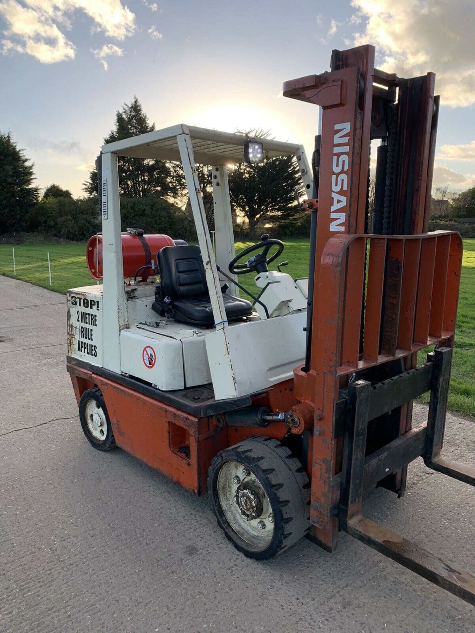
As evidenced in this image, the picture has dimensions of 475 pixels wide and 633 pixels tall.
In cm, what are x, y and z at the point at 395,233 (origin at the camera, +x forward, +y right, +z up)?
(325, 105, 55)

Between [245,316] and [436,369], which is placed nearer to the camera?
[436,369]

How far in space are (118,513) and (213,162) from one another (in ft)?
10.0

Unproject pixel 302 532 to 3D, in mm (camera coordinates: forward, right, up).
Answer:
(2990, 398, -1327)

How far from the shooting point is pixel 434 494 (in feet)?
12.6

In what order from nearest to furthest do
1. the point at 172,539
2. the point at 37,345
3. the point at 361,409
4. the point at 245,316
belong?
the point at 361,409 → the point at 172,539 → the point at 245,316 → the point at 37,345

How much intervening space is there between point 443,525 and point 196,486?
1.78 metres

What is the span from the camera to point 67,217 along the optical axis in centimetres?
3688

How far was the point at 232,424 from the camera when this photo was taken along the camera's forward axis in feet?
11.3

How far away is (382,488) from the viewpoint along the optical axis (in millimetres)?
3871

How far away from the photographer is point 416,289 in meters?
2.87

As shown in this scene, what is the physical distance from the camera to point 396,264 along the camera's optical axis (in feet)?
9.07

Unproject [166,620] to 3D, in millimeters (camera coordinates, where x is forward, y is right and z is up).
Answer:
(2654, -390, -1660)

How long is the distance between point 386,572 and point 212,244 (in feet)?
7.76

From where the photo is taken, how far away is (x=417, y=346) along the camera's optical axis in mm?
3029

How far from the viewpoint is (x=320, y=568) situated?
9.95 ft

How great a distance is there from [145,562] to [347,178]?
2.65 metres

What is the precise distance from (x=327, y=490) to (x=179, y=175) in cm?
378

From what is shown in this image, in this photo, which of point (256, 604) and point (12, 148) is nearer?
point (256, 604)

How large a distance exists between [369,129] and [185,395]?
2123mm

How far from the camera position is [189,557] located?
315cm

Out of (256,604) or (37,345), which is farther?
(37,345)

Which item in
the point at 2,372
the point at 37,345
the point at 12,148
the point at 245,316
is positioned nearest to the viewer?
the point at 245,316
